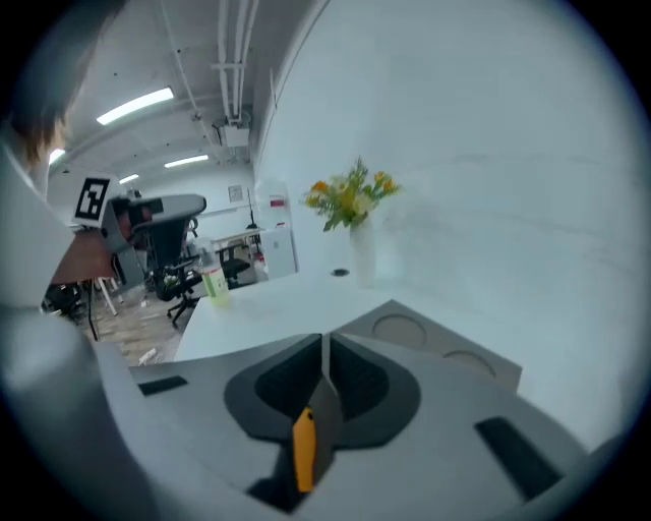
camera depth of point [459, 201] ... 0.233 m
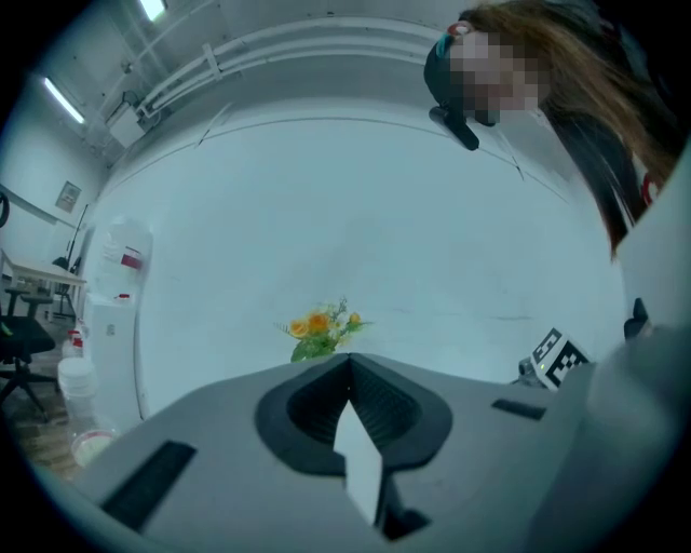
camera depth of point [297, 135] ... 0.684 m
